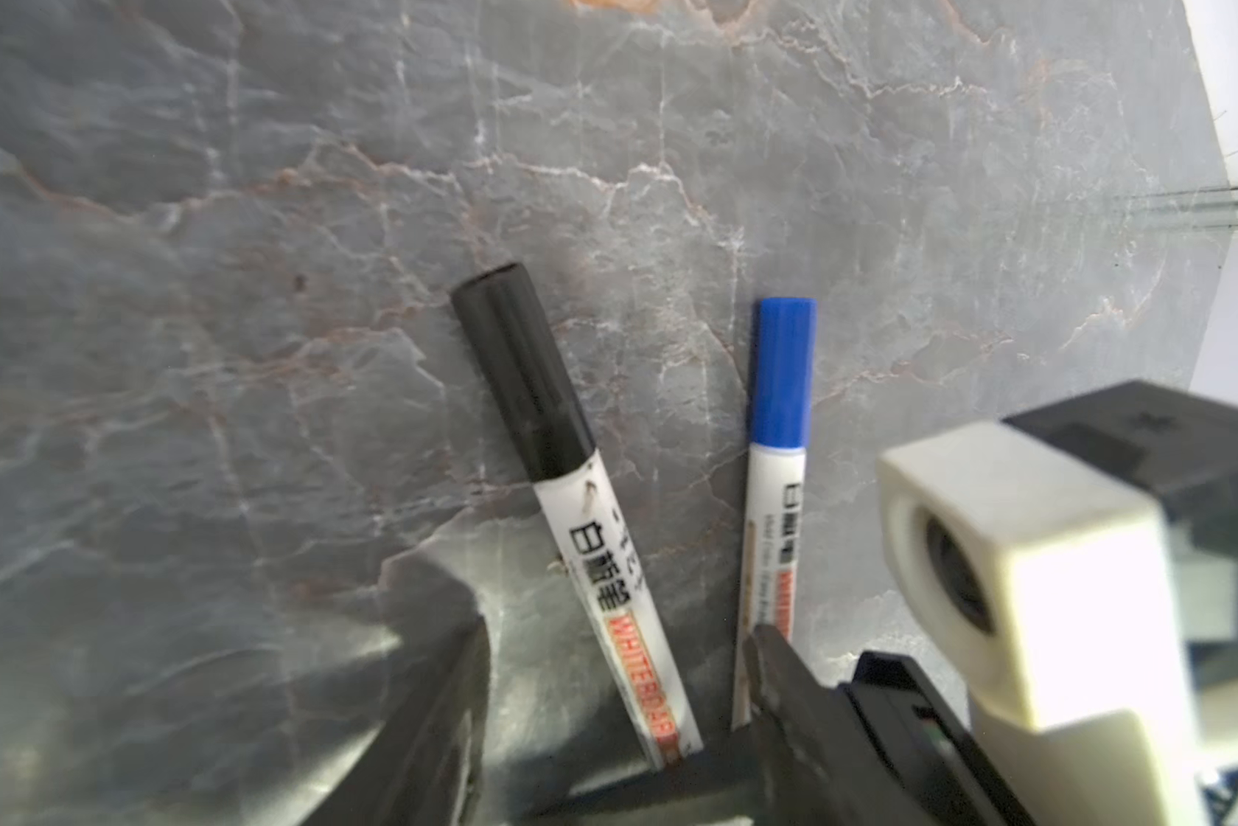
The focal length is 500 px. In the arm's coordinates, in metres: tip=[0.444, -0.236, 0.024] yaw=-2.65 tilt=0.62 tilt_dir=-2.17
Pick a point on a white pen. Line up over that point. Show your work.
White pen: at (604, 592)
Spot straight below the gripper: (556, 614)
Offset right in the picture ≈ 0.007 m
Offset up in the picture ≈ 0.007 m
Picture right, in the arm's axes = (cos(yaw), sin(yaw)) = (cos(-2.65), sin(-2.65)) = (-0.882, -0.472)
Picture up, in the arm's axes = (-sin(yaw), cos(yaw)) = (0.472, -0.882)
Move = offset right × picture right + offset up × picture up = 0.007 × (-0.882, -0.472) + 0.007 × (0.472, -0.882) = (-0.003, -0.009) m
Goal = tip + move = (0.444, -0.236) + (-0.003, -0.009) = (0.441, -0.245) m
Distance to move = √((-0.003)² + (-0.009)²) = 0.009 m
Lined up already (within 0.02 m)? 0.009 < 0.02, so yes
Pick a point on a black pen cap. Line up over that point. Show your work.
Black pen cap: at (525, 369)
Spot straight below the gripper: (556, 614)
Offset right in the picture ≈ -0.009 m
Offset up in the picture ≈ 0.053 m
Picture right, in the arm's axes = (cos(yaw), sin(yaw)) = (cos(-2.65), sin(-2.65)) = (-0.882, -0.472)
Picture up, in the arm's axes = (-sin(yaw), cos(yaw)) = (0.472, -0.882)
Move = offset right × picture right + offset up × picture up = -0.009 × (-0.882, -0.472) + 0.053 × (0.472, -0.882) = (0.033, -0.042) m
Goal = tip + move = (0.444, -0.236) + (0.033, -0.042) = (0.477, -0.278) m
Distance to move = √(0.033² + (-0.042)²) = 0.053 m
Lined up already (within 0.02 m)? 0.053 ≥ 0.02, so no
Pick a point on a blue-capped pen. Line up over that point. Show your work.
Blue-capped pen: at (774, 507)
Spot straight below the gripper: (556, 614)
Offset right in the picture ≈ 0.054 m
Offset up in the picture ≈ 0.014 m
Picture right, in the arm's axes = (cos(yaw), sin(yaw)) = (cos(-2.65), sin(-2.65)) = (-0.882, -0.472)
Picture up, in the arm's axes = (-sin(yaw), cos(yaw)) = (0.472, -0.882)
Move = offset right × picture right + offset up × picture up = 0.054 × (-0.882, -0.472) + 0.014 × (0.472, -0.882) = (-0.041, -0.038) m
Goal = tip + move = (0.444, -0.236) + (-0.041, -0.038) = (0.403, -0.274) m
Distance to move = √((-0.041)² + (-0.038)²) = 0.056 m
Lined up already (within 0.02 m)? 0.056 ≥ 0.02, so no
